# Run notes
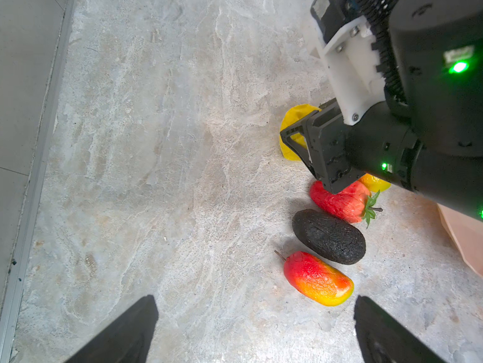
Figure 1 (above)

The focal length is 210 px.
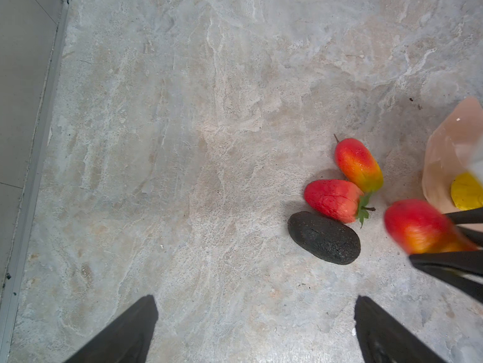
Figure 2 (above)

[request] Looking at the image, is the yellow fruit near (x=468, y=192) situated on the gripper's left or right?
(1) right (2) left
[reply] 1
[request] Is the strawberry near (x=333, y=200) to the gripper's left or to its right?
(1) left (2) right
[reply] 2
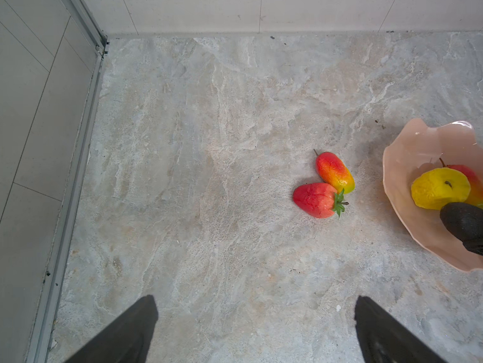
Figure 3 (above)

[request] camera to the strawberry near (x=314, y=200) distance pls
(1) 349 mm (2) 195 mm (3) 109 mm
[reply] 1
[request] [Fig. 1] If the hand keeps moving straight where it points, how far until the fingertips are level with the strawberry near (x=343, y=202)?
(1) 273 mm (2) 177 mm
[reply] 2
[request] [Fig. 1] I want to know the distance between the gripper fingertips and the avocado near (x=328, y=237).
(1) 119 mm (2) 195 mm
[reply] 2
